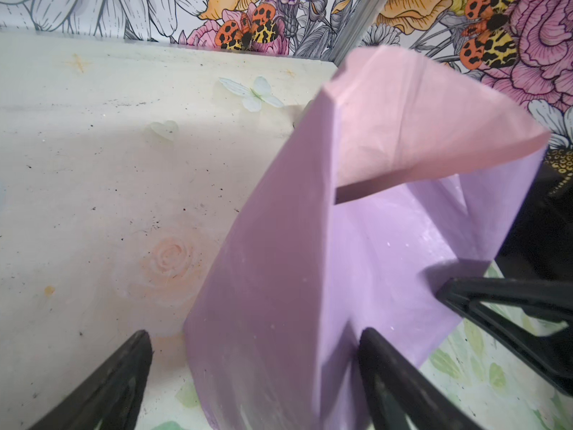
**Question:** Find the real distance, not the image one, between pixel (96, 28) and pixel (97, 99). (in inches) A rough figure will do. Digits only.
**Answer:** 6

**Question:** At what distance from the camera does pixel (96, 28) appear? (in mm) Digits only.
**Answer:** 321

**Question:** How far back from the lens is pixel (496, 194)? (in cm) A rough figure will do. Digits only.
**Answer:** 13

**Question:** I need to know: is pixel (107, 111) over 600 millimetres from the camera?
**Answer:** no

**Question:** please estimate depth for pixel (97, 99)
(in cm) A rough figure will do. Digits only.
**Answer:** 26

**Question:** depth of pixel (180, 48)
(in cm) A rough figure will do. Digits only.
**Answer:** 38

